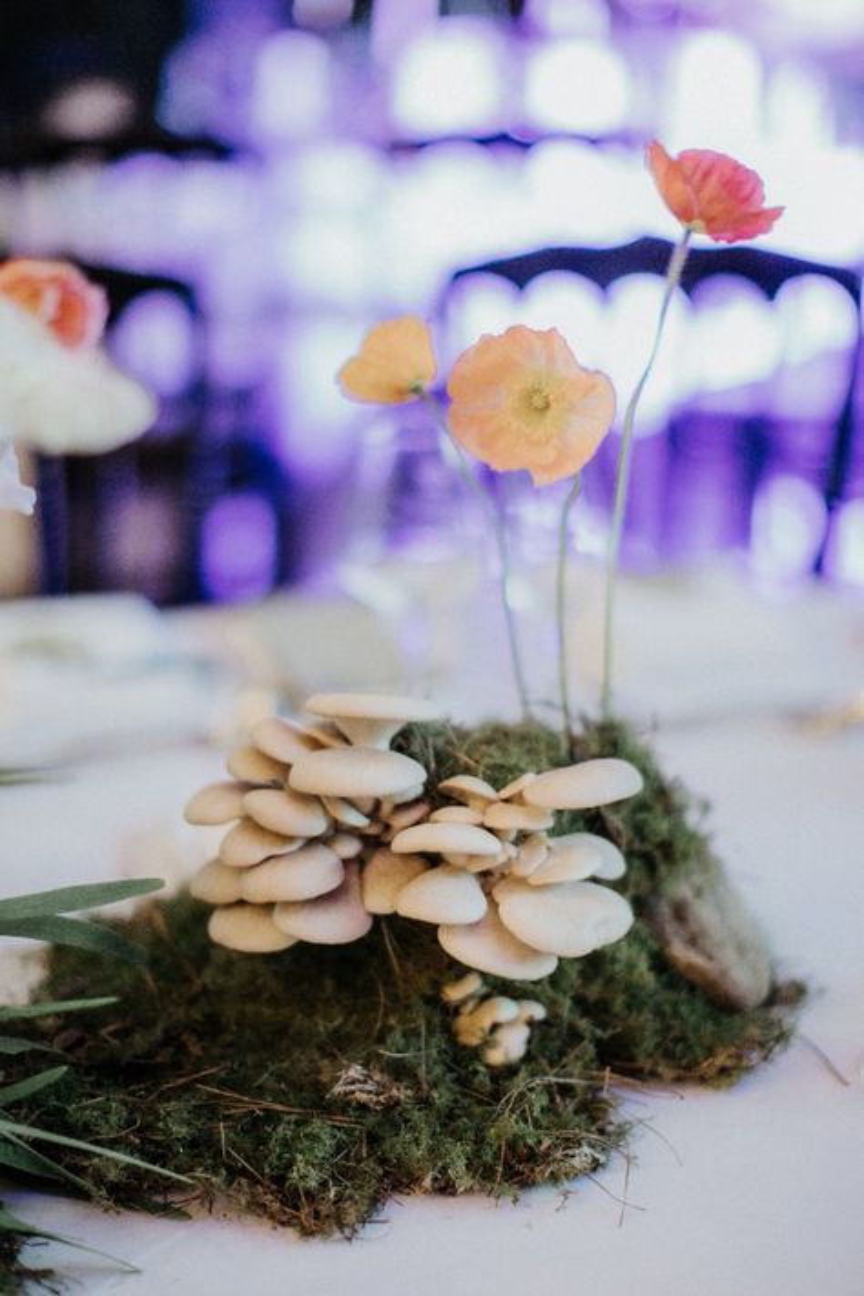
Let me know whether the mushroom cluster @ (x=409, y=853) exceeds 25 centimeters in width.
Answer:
nope
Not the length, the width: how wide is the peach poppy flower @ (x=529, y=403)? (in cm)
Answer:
6.4 centimeters
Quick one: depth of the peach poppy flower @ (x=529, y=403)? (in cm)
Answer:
67.7 centimeters
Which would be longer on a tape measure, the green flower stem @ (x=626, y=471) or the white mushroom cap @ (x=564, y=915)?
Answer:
the green flower stem
